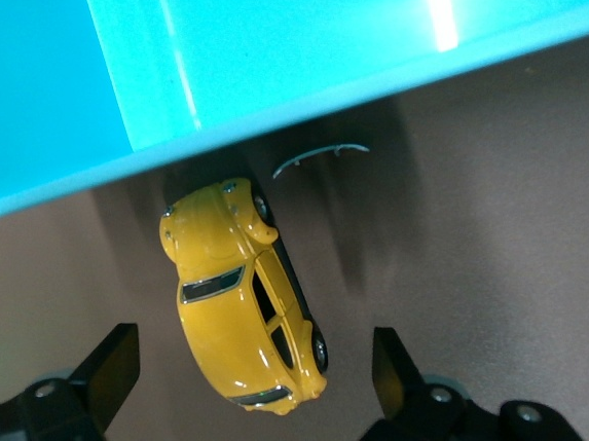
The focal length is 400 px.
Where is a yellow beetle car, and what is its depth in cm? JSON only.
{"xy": [254, 337], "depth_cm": 15.4}
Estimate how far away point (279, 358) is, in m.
0.156
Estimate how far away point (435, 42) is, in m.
0.149
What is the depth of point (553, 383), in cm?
15.9
